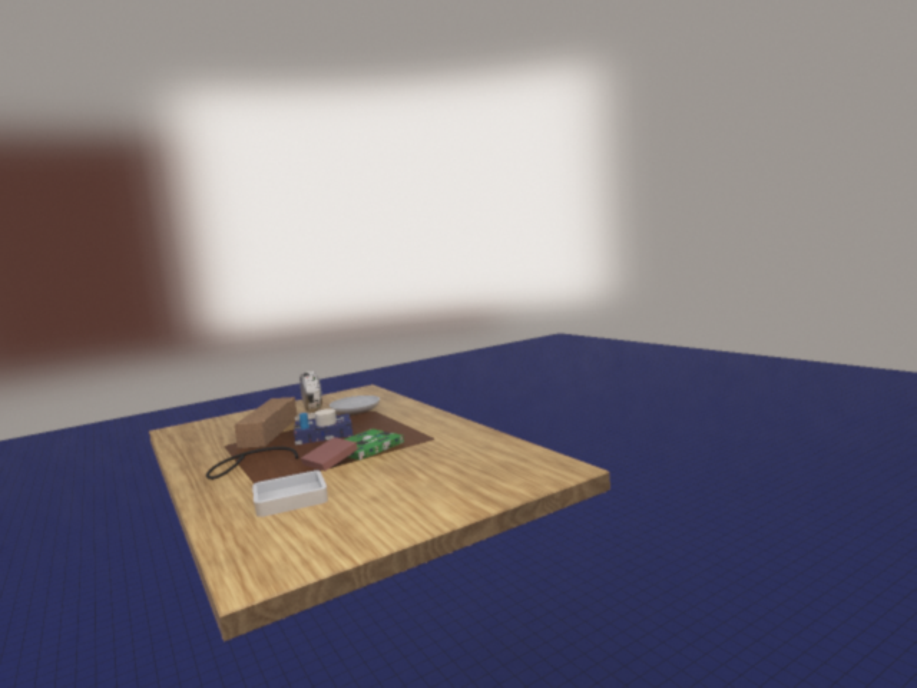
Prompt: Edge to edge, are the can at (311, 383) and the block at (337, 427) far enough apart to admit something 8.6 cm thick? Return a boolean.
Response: True

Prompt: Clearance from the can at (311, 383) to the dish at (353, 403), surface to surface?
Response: 2.4 cm

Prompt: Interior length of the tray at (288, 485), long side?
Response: 8.5 cm

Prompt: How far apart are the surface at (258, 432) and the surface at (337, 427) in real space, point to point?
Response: 14.2 cm

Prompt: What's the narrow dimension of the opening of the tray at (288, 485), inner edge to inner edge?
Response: 6.8 cm

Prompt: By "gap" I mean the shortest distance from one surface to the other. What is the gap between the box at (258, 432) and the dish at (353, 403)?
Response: 6.9 cm

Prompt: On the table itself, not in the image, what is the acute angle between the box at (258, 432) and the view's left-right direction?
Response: 87 degrees

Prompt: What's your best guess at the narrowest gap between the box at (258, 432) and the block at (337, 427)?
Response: 3.5 cm

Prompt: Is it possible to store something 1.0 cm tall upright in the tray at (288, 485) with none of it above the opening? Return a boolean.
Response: True

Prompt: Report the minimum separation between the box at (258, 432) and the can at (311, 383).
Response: 2.9 cm

